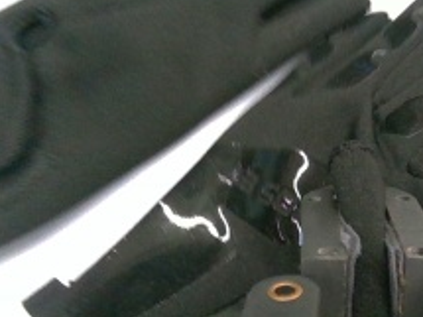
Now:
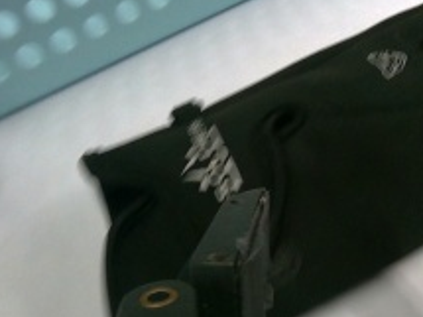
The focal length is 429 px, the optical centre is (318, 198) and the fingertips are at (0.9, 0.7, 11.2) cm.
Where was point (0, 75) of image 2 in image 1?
out of view
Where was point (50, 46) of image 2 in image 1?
out of view
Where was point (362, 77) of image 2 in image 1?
out of view
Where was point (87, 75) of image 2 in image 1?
out of view
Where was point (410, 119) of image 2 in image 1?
[160, 12]
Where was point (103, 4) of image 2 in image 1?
out of view
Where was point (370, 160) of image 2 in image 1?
[121, 56]
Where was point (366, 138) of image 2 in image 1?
[115, 34]
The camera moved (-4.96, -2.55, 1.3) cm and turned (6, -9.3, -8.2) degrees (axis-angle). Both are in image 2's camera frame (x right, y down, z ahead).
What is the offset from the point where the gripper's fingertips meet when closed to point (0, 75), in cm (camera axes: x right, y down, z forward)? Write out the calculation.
Match in image 1: out of view, so can't triangulate
Depth by eye ≈ 17.9 cm
Right of the camera = (x - centre x) × depth / focal length = (0 - 318) × 17.9 / 429 = -13.3 cm
Down from the camera = (y - centre y) × depth / focal length = (75 - 198) × 17.9 / 429 = -5.1 cm
Offset = (right, down, depth) - fingertips = (-13.3, -5.1, 17.9) - (0.9, 0.7, 11.2) = (-14.2, -5.8, 6.7) cm
Would the fingertips close on that exact spot? no
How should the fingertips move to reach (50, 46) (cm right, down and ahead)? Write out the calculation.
Match in image 1: out of view, so can't triangulate
Depth by eye ≈ 18.2 cm
Right of the camera = (x - centre x) × depth / focal length = (50 - 318) × 18.2 / 429 = -11.4 cm
Down from the camera = (y - centre y) × depth / focal length = (46 - 198) × 18.2 / 429 = -6.4 cm
Offset = (right, down, depth) - fingertips = (-11.4, -6.4, 18.2) - (0.9, 0.7, 11.2) = (-12.3, -7.1, 7.0) cm
Would the fingertips close on that exact spot? no
